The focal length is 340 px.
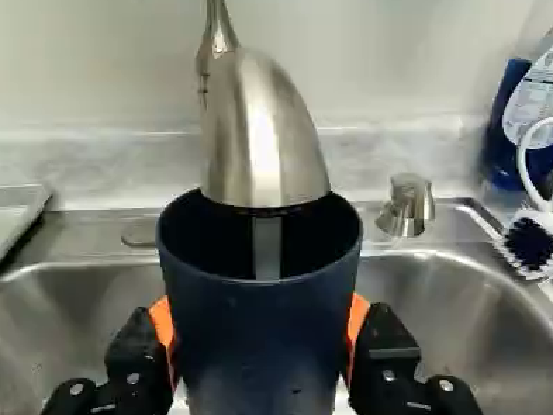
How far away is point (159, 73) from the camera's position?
397mm

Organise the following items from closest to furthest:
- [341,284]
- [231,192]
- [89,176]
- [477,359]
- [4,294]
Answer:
[341,284] → [231,192] → [4,294] → [477,359] → [89,176]

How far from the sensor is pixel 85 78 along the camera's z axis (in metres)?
0.392

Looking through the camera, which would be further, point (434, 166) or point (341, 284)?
point (434, 166)

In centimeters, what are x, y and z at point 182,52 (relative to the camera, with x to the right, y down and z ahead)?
(-10.7, -17.4, 38.8)

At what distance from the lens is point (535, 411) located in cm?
28.7

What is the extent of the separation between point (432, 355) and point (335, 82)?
34.3 centimetres

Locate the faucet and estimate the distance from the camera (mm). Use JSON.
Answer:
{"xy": [269, 138], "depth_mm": 127}

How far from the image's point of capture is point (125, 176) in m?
0.426

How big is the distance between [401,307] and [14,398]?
0.430 m

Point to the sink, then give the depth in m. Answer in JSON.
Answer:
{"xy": [69, 335], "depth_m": 0.367}

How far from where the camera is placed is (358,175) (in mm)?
454

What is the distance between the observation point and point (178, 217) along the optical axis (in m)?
0.119

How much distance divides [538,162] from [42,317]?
56.7cm

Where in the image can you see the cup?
(262,372)

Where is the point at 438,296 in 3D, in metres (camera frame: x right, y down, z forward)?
(0.173, 0.096, 0.365)

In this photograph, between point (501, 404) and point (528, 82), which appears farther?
point (528, 82)

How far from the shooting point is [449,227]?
40.3 cm

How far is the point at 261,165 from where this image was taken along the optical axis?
0.124 metres

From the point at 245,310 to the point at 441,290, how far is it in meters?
0.336
